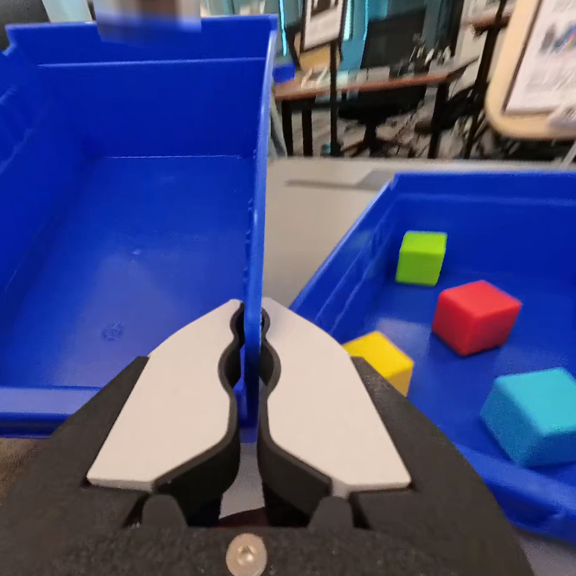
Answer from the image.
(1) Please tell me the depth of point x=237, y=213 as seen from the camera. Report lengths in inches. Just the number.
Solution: 11.3
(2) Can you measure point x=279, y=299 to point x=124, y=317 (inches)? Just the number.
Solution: 7.9
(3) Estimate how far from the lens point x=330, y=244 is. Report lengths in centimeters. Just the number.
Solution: 49.3
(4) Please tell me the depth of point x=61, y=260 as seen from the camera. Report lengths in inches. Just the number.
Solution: 9.6
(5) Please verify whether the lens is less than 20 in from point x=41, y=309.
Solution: Yes
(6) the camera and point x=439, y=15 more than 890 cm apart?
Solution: No
